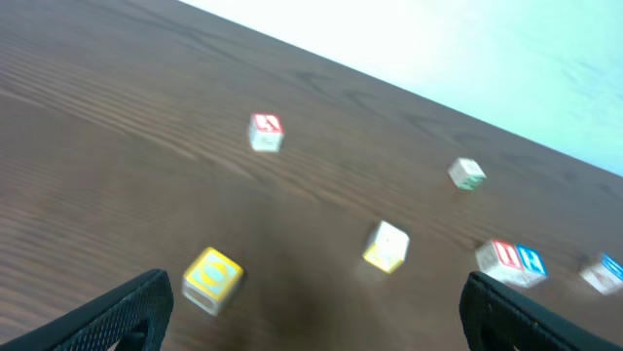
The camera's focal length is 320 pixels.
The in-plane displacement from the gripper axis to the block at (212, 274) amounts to 71 mm to the left and 89 mm down.
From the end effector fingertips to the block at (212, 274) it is 151 mm.
